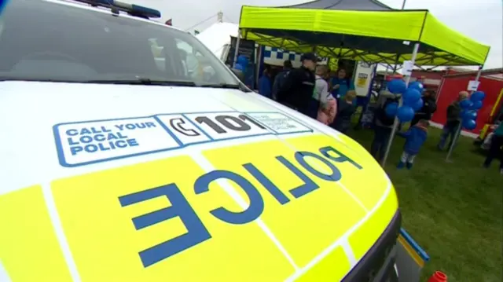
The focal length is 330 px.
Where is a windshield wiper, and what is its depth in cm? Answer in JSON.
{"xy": [144, 82], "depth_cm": 146.4}
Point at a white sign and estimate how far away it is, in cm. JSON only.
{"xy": [159, 133], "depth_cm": 106.7}
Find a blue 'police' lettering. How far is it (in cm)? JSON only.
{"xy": [164, 215], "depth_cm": 85.2}
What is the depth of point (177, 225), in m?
0.84
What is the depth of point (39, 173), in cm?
85.0
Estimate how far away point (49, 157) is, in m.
0.89
